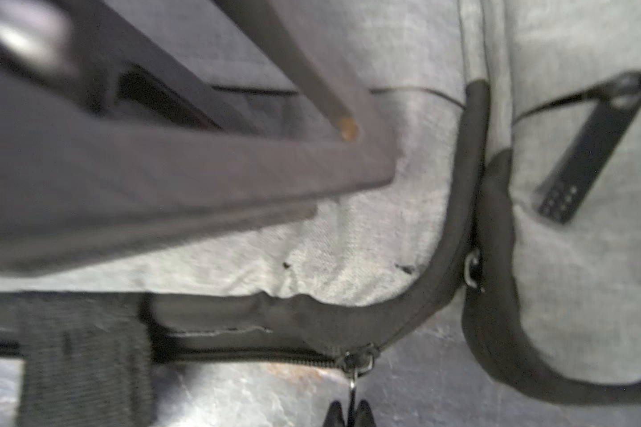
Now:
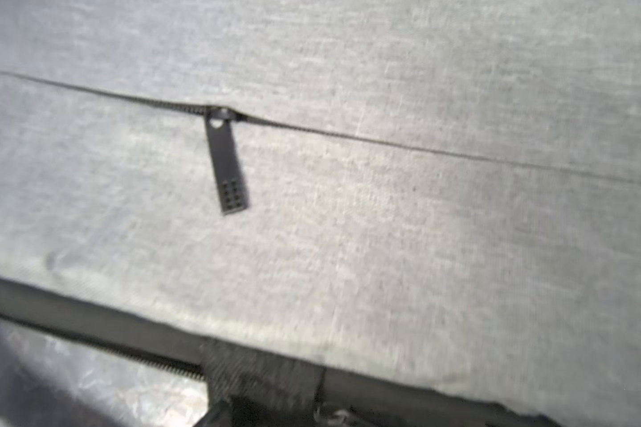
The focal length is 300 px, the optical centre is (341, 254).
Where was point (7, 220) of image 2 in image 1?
out of view
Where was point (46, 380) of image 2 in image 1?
out of view
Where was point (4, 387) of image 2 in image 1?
out of view
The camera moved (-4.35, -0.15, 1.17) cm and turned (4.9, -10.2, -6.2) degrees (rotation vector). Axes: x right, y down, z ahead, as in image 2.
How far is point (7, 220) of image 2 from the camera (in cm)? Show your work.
Same point in image 1: out of view, so can't triangulate
Depth by eye ≈ 10.9 cm
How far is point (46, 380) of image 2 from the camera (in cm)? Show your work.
Same point in image 1: out of view, so can't triangulate
Depth by eye ≈ 12.0 cm
